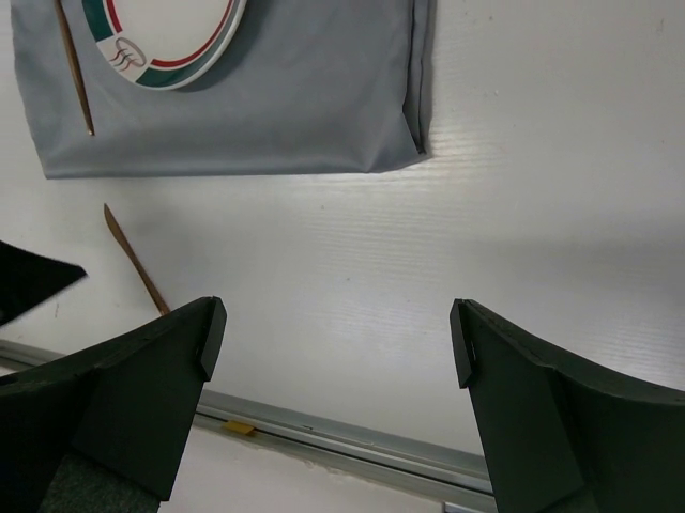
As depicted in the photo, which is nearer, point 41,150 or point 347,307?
point 347,307

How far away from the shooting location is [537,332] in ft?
0.96

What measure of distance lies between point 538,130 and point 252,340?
30.6 cm

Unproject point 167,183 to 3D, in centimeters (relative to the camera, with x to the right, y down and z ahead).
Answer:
(-18.4, -7.0, 41.6)

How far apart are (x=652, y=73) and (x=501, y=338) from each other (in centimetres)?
22.5

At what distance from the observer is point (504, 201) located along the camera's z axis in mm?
285

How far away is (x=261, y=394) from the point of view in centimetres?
41.8

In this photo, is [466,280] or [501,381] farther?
[466,280]

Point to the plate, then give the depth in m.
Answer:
(172,32), 0.370 m

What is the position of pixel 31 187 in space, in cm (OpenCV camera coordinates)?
(-40.0, -8.2, 51.8)

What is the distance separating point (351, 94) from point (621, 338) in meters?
0.25

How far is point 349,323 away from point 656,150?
0.803 feet

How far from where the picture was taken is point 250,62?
1.137 feet

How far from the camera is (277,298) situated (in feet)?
1.26

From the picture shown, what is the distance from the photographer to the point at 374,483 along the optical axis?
0.37 meters

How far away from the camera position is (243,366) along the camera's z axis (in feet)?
1.38

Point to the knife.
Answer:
[134,262]

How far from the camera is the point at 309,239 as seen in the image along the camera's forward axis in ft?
1.17

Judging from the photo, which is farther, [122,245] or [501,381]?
[122,245]
